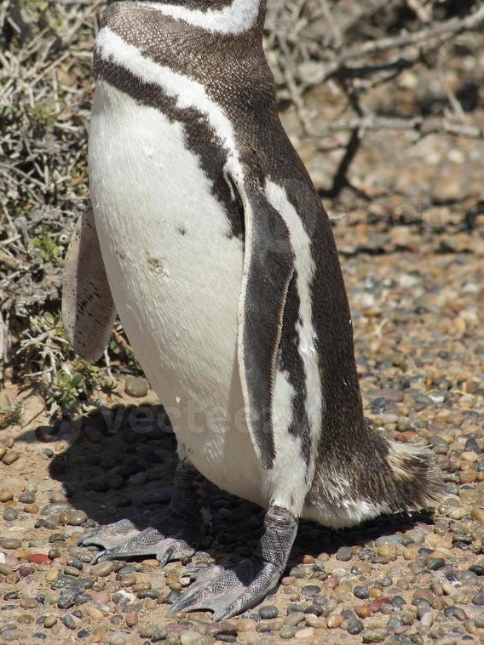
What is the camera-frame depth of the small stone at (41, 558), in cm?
580.1
